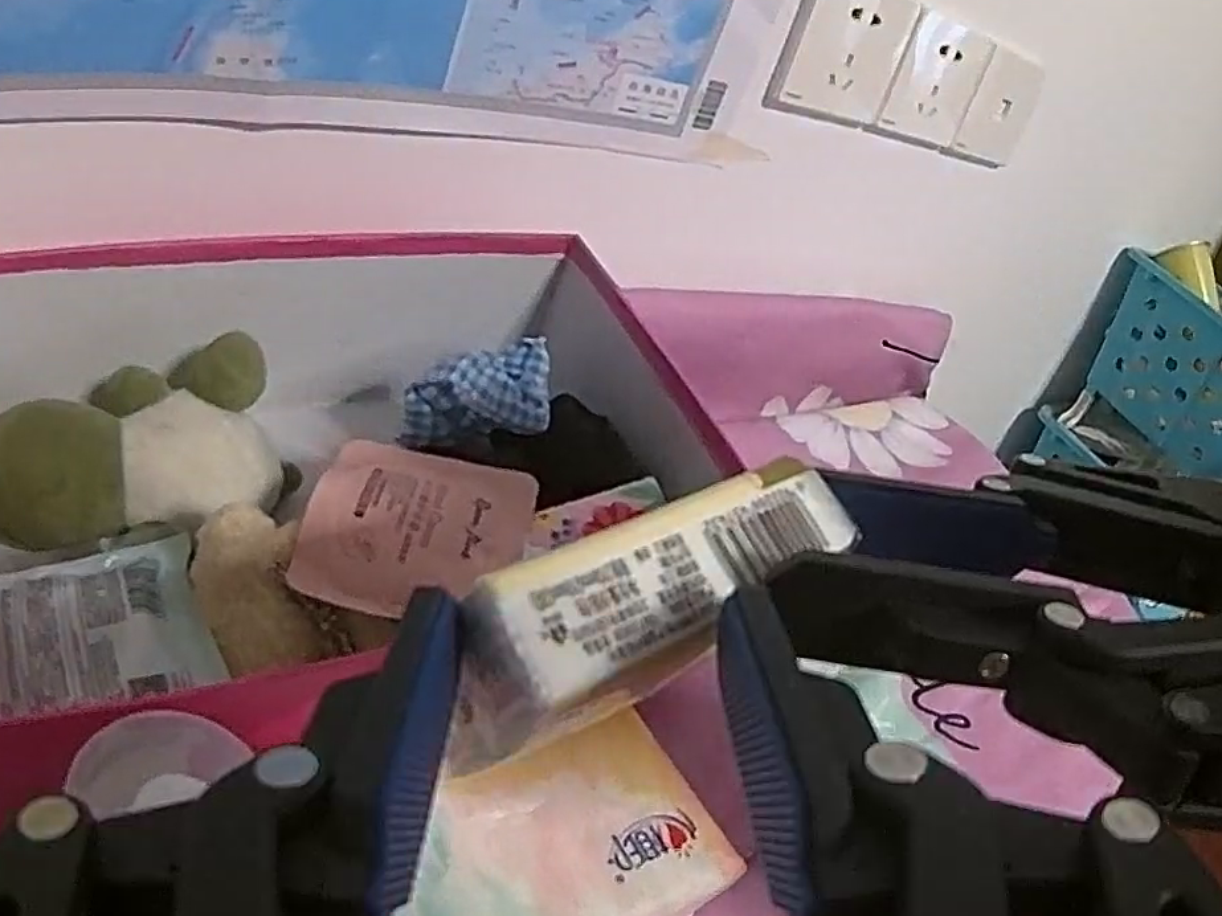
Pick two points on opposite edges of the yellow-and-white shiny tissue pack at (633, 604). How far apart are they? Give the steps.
True size ~ 2.5 cm
Edge pixels: (603, 531), (665, 678)
Size in pixels = sqrt((665 - 603)**2 + (678 - 531)**2) = 160 px
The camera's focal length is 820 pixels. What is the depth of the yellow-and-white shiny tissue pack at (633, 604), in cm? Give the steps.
Depth = focal length * true size / size in pixels = 820 * 2.5 / 160 = 12.8 cm
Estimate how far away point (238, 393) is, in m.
0.276
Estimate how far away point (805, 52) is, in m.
0.388
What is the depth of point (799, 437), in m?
0.487
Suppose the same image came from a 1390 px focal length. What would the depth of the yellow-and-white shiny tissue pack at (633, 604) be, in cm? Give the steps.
Depth = focal length * true size / size in pixels = 1390 * 2.5 / 160 = 21.7 cm
